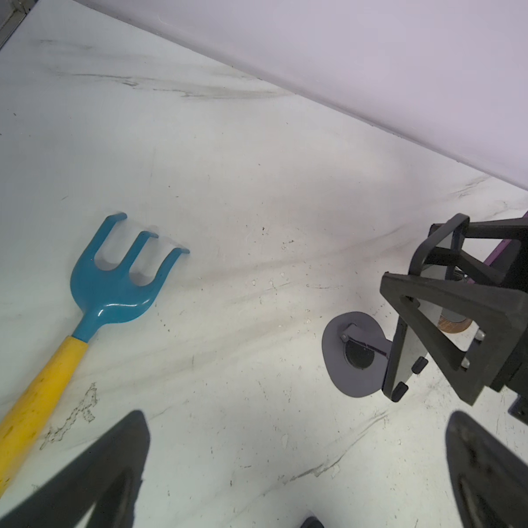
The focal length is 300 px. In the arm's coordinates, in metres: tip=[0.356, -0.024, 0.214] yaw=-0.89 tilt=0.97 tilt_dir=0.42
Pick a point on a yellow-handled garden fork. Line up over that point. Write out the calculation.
Yellow-handled garden fork: at (113, 292)
Going straight down, the gripper lands at: (224, 419)
Error right in the image ≈ -0.103 m
Error up in the image ≈ 0.089 m
Image right, in the arm's axes = (cos(yaw), sin(yaw)) = (cos(-0.89), sin(-0.89)) = (0.629, -0.777)
Image up, in the arm's axes = (-sin(yaw), cos(yaw)) = (0.777, 0.629)
Move = error right · image right + error up · image up = -0.103 · (0.629, -0.777) + 0.089 · (0.777, 0.629) = (0.004, 0.136) m
New position = tip + move = (0.356, -0.024) + (0.004, 0.136) = (0.360, 0.112) m
Distance to move = √(0.004² + 0.136²) = 0.136 m
Lined up to begin with (within 0.02 m)? 0.136 ≥ 0.02, so no
